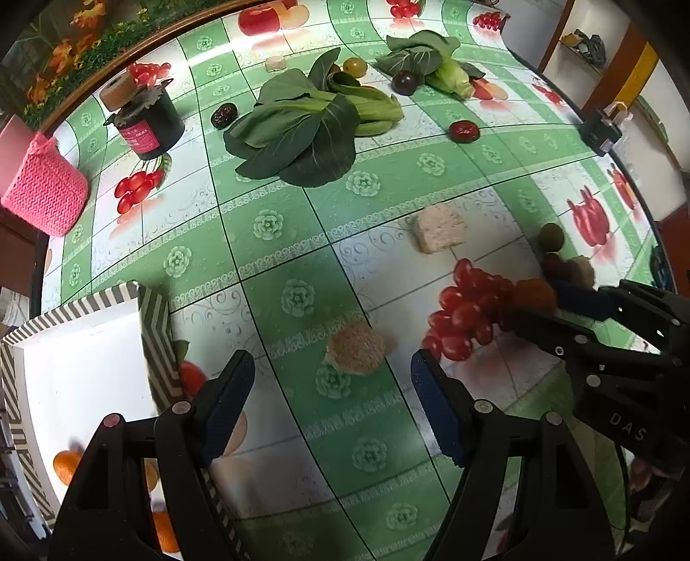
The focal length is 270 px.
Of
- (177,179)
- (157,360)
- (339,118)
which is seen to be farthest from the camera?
(177,179)

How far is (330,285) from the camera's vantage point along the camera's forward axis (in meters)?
0.150

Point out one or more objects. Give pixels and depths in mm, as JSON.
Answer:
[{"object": "yellow-green fruit", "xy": [355, 66], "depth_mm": 199}, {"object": "dark date", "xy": [223, 115], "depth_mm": 182}, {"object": "black jar", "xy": [149, 125], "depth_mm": 156}, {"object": "dark plum", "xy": [406, 82], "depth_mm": 189}, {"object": "striped box", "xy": [155, 328], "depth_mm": 122}, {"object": "red date", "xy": [464, 130], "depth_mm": 169}]

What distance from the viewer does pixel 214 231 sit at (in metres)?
0.161

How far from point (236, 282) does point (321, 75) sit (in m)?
0.182

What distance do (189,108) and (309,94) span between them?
0.511 ft

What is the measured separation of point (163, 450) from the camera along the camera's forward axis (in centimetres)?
5.0

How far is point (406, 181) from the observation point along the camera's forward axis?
0.556 feet

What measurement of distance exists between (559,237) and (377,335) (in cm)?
15.2

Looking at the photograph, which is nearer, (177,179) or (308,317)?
(308,317)

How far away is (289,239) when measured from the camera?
15.8 cm

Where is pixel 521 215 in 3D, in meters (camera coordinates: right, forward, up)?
(0.145, 0.162, 0.052)

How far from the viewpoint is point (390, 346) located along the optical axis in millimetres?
139

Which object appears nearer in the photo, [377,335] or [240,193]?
[377,335]

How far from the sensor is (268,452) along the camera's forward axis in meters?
0.123

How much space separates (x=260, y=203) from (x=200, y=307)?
0.077 m

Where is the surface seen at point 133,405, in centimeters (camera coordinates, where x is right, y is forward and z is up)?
(-12.9, 12.3, -8.0)

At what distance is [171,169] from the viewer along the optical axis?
0.182 m
